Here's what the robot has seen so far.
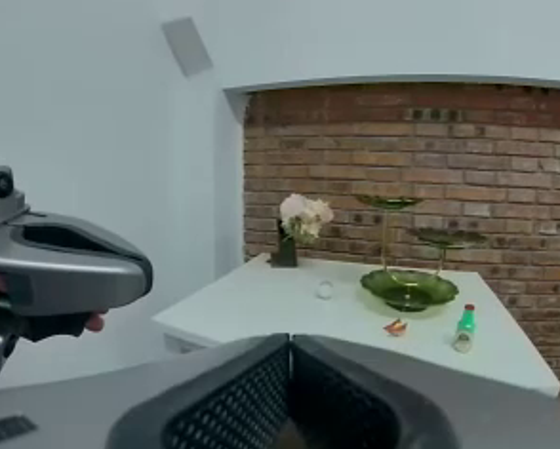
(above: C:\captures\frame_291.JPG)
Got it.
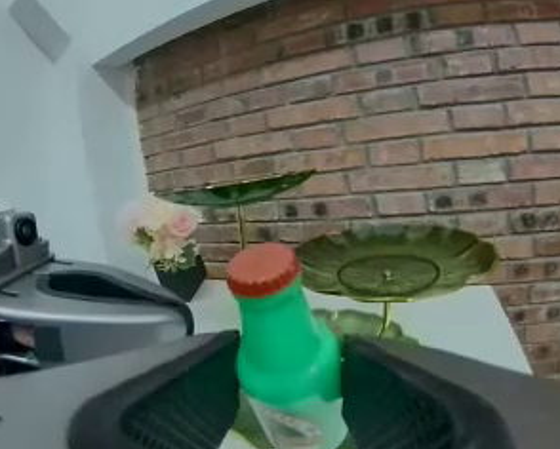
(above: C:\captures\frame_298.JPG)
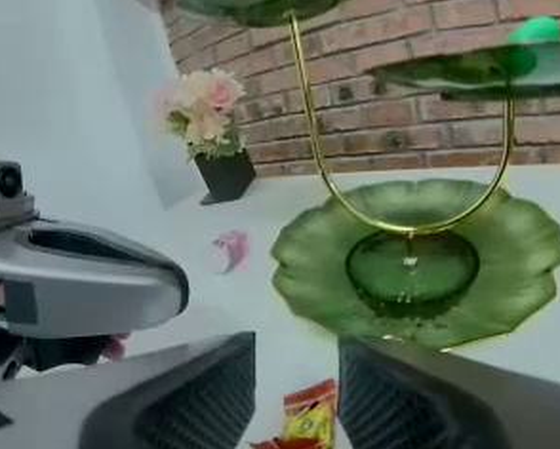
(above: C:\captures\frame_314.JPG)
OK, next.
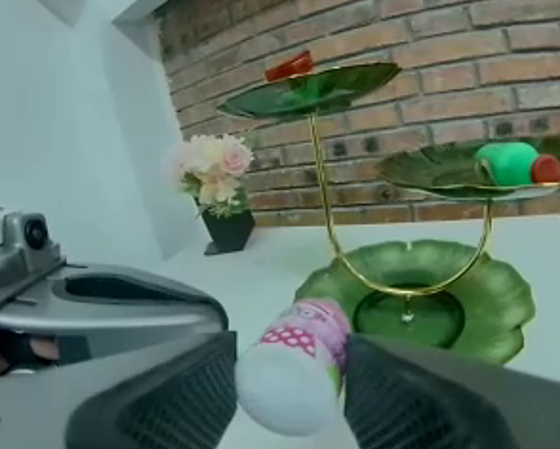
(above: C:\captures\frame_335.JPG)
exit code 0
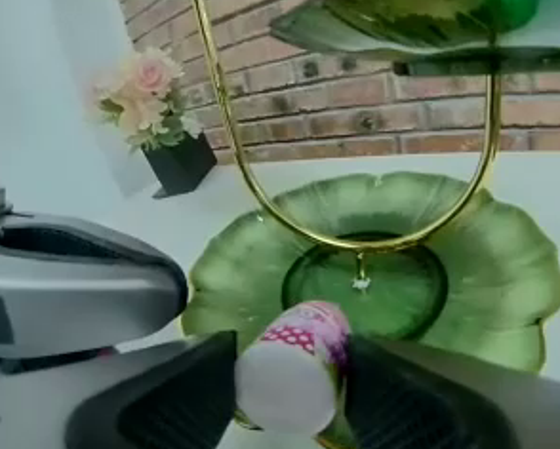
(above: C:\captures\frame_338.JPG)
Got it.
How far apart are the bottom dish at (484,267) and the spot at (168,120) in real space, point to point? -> 385 millimetres
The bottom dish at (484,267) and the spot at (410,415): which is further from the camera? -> the bottom dish at (484,267)
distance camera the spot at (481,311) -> 147 millimetres
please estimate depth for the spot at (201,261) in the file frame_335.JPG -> 619 millimetres
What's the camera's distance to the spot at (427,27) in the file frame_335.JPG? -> 462 millimetres
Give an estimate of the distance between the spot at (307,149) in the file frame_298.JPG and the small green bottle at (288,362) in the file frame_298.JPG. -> 624 millimetres
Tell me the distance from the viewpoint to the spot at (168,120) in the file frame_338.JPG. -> 361 millimetres
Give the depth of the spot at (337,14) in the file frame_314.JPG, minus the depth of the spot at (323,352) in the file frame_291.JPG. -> 399 millimetres
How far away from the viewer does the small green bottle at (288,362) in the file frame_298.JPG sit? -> 98 millimetres
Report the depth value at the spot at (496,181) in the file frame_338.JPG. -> 286 millimetres
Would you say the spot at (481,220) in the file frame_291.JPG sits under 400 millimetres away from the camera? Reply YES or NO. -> NO
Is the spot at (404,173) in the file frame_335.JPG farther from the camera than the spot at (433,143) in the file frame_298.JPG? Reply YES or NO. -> NO
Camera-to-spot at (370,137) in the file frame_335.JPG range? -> 615 millimetres
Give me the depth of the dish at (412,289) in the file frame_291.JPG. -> 726 millimetres
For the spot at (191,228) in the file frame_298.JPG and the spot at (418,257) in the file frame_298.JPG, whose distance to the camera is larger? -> the spot at (191,228) in the file frame_298.JPG
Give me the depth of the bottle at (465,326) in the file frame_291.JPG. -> 466 millimetres
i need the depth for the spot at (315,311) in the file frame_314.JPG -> 197 millimetres
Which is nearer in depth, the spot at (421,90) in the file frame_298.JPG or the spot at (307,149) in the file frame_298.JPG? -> the spot at (421,90) in the file frame_298.JPG
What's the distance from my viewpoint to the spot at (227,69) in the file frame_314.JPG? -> 699 millimetres
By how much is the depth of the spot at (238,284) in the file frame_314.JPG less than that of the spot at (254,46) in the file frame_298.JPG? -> 336 millimetres
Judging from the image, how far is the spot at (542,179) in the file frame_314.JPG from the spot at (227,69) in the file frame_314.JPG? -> 734 millimetres
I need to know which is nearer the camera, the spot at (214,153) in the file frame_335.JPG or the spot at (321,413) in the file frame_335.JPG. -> the spot at (321,413) in the file frame_335.JPG
